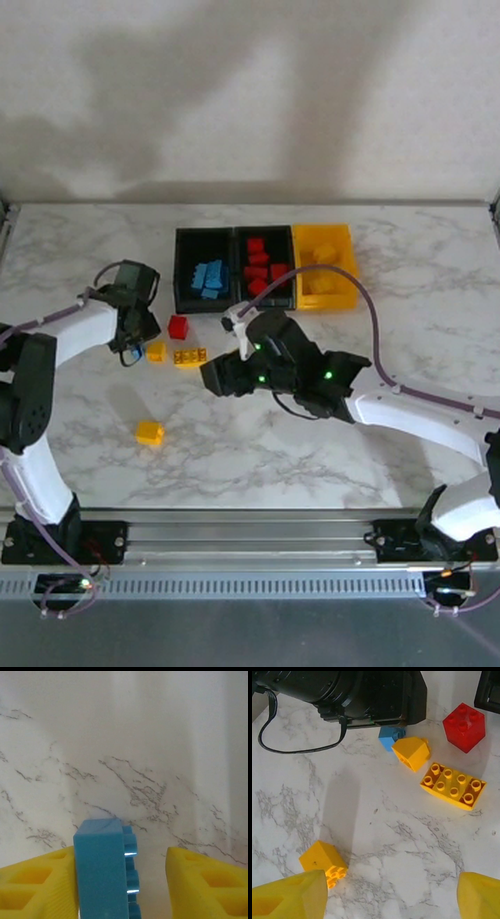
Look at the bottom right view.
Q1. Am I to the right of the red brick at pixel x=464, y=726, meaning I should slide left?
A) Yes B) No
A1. B

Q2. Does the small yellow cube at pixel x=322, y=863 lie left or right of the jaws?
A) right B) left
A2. B

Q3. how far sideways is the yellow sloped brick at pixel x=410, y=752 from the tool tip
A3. 2.0cm to the right

